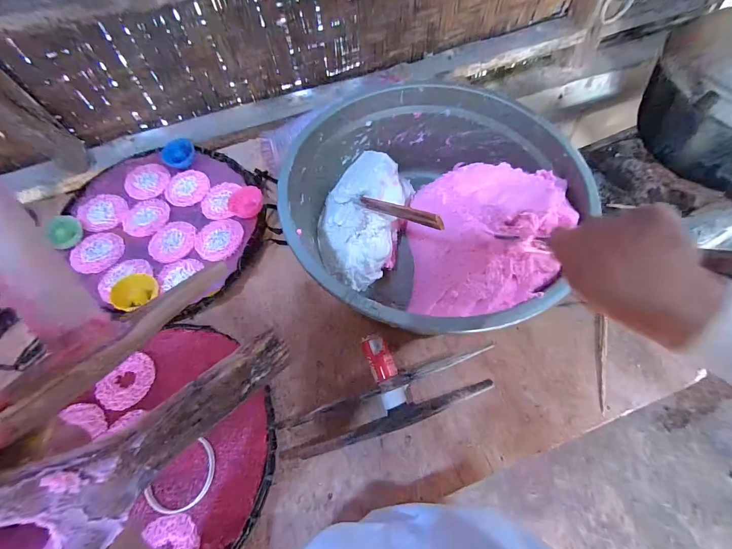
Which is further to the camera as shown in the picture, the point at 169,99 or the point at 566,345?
the point at 169,99

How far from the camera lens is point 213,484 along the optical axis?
16.67 inches

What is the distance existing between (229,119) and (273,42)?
0.212 meters

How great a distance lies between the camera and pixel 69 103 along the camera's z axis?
2.377 ft

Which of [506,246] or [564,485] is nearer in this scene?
[506,246]

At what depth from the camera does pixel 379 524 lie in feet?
1.012

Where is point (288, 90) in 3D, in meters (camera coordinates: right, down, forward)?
(-0.198, -0.472, 0.836)

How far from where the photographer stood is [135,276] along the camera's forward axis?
0.506m

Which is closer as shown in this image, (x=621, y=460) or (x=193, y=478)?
(x=193, y=478)

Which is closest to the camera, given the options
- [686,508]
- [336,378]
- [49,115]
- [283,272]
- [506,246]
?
[506,246]

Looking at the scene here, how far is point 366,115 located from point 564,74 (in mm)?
793

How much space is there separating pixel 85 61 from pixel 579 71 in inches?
50.09

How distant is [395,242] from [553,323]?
0.287m

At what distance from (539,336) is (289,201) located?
0.433 metres

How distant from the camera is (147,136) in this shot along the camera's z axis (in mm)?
806

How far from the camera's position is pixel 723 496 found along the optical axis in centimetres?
115.3

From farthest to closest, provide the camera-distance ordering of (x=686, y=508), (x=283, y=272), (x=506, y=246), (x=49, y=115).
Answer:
1. (x=686, y=508)
2. (x=49, y=115)
3. (x=283, y=272)
4. (x=506, y=246)

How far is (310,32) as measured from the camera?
731 millimetres

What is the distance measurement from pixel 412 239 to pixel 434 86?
0.820 ft

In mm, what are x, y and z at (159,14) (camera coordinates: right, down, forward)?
(-413, -520, 654)

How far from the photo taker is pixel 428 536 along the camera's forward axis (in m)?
0.280

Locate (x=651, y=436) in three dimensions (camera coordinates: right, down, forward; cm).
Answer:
(107.8, 61.3, 123.3)

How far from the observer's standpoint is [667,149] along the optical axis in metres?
0.783
